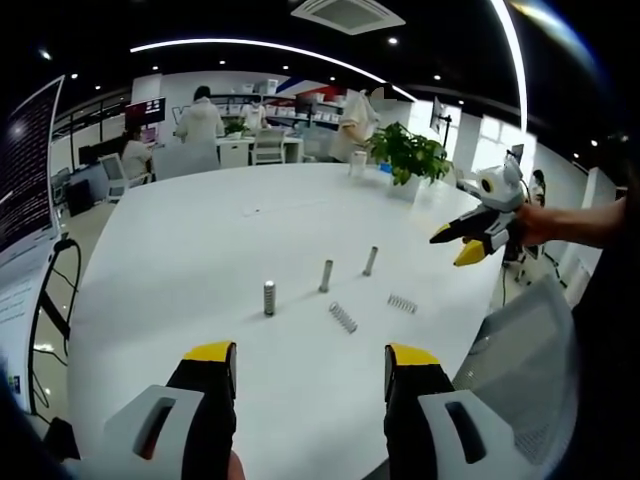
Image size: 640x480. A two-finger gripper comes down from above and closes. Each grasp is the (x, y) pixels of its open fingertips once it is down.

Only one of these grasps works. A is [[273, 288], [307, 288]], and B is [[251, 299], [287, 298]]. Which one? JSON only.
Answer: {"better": "B", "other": "misses"}

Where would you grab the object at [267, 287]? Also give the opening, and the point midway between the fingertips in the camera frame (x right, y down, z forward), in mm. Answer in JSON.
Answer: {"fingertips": [[258, 294], [281, 306]], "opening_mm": 38, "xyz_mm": [-61, 68, 276]}

